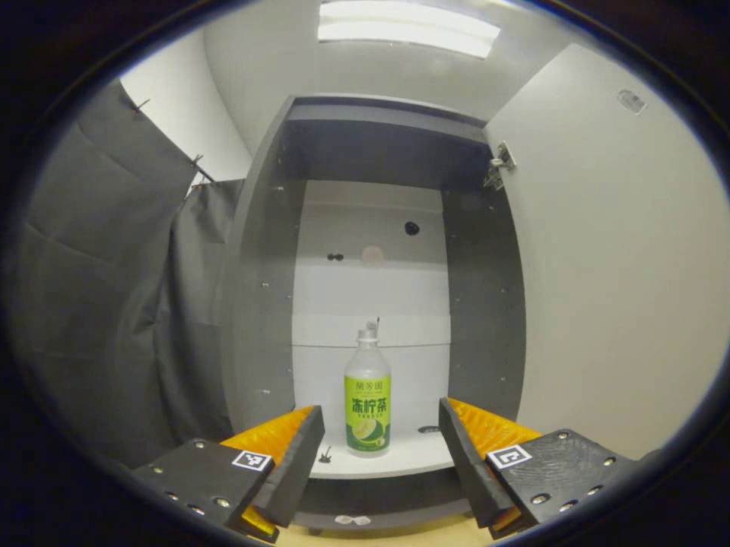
### In this picture, how far from the camera is the spot at pixel (554,203)?
A. 10.9 centimeters
B. 22.9 centimeters
B.

### Nearer to camera: the pale cap at (368,336), or the spot at pixel (204,396)?
A. the spot at pixel (204,396)
B. the pale cap at (368,336)
B.

### Along the viewing direction, how far away is the dark grey cabinet at (253,304)?
A. 15.7 centimeters
B. 27.5 centimeters
B.

### What's the camera depth reading for the spot at pixel (233,172)?
A. 81.9 centimeters
B. 130.7 centimeters
C. 208.7 centimeters
D. 333.3 centimeters
C.

### How far is the dark grey cabinet at (253,304) from the pale cap at (368,336)?
A. 15.6 centimeters
B. 8.6 centimeters
C. 4.7 centimeters
D. 28.3 centimeters
A.

### What distance separates the spot at pixel (436,100) from the camera?
A. 98.7 centimeters
B. 168.5 centimeters
C. 287.7 centimeters
B.

### The spot at pixel (543,232) is how far from the camera?
A. 11.7 centimeters
B. 56.2 centimeters
C. 25.6 centimeters
C.

### Distance from camera: which is greater, the spot at pixel (562,254) or the spot at pixel (376,242)?
A. the spot at pixel (562,254)
B. the spot at pixel (376,242)
B.

